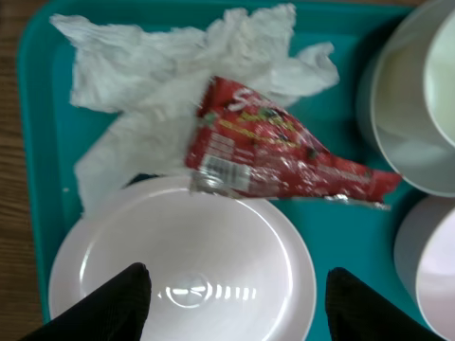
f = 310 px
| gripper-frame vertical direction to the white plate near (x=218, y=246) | Down. |
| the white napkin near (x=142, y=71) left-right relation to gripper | Left. |
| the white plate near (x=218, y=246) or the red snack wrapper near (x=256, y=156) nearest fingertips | The red snack wrapper. |
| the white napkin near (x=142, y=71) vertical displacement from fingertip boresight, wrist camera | Up 44 millimetres. |
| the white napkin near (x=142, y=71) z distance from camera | 193 millimetres. |
